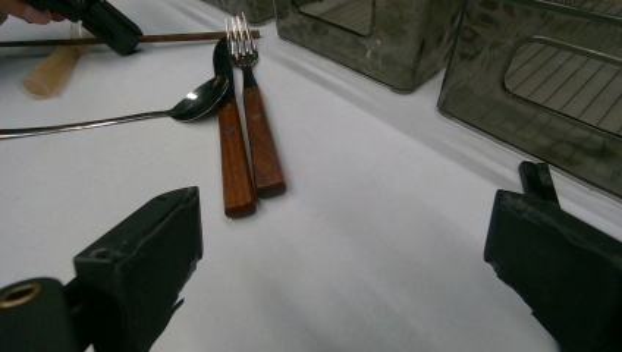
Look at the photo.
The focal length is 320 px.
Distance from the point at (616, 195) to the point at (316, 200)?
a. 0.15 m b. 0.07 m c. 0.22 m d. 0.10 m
a
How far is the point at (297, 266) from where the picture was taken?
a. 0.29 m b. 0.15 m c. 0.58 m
b
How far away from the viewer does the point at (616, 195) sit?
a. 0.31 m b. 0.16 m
b
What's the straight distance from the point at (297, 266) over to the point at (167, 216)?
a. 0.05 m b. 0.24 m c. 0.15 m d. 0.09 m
d
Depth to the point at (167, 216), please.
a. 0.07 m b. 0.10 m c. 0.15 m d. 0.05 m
a
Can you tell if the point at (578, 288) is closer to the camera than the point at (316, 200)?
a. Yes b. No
a
